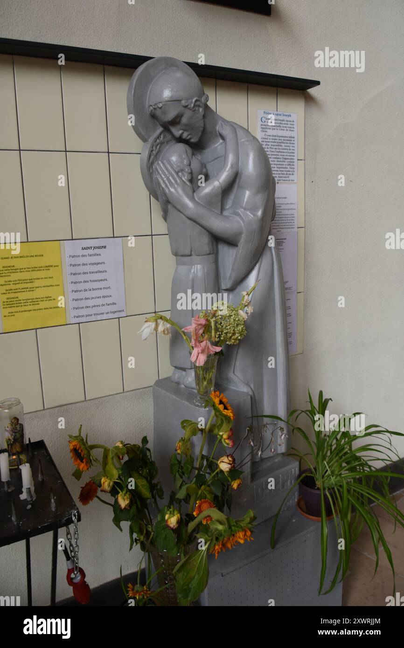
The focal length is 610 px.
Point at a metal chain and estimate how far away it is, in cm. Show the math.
Position in the image: (71, 545)
Endpoints: (73, 511), (75, 575)
Size in pixels = sqrt((75 - 73)**2 + (575 - 511)**2) = 64 px
Physical size ~ 16.8 cm
Depth = focal length * physical size / size in pixels = 610 * 16.8 / 64 = 160.1 cm
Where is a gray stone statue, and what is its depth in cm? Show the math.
Position in the image: (214, 225)
Endpoints: (166, 57), (282, 449)
Size in pixels = sqrt((282 - 166)**2 + (449 - 57)**2) = 409 px
Physical size ~ 126.6 cm
Depth = focal length * physical size / size in pixels = 610 * 126.6 / 409 = 188.8 cm
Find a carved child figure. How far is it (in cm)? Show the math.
Position in the image: (192, 234)
Endpoints: (180, 382), (221, 122)
Size in pixels = sqrt((221 - 180)**2 + (382 - 122)**2) = 263 px
Physical size ~ 81.6 cm
Depth = focal length * physical size / size in pixels = 610 * 81.6 / 263 = 189.3 cm
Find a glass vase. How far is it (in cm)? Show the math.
Position in the image: (165, 576)
Endpoints: (162, 551), (170, 606)
Size in pixels = sqrt((170 - 162)**2 + (606 - 551)**2) = 56 px
Physical size ~ 16.4 cm
Depth = focal length * physical size / size in pixels = 610 * 16.4 / 56 = 178.6 cm
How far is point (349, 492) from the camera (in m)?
2.06
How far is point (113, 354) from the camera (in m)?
2.01
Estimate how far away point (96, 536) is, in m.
2.05
